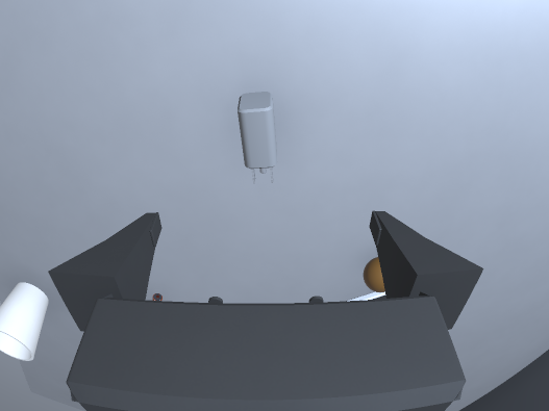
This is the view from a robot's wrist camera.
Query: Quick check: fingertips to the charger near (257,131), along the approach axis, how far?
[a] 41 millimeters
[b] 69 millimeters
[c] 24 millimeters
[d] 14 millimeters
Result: b
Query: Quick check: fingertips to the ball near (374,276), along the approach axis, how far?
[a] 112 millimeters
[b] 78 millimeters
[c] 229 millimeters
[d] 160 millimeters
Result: b
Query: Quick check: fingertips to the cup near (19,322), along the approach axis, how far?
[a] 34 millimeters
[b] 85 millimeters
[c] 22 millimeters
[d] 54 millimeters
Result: d
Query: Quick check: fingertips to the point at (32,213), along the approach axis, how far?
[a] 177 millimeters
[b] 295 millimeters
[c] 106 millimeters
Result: c
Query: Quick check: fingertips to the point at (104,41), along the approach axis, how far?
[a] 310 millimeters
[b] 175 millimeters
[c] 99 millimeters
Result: c
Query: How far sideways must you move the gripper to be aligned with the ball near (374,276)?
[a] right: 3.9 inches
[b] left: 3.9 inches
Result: a
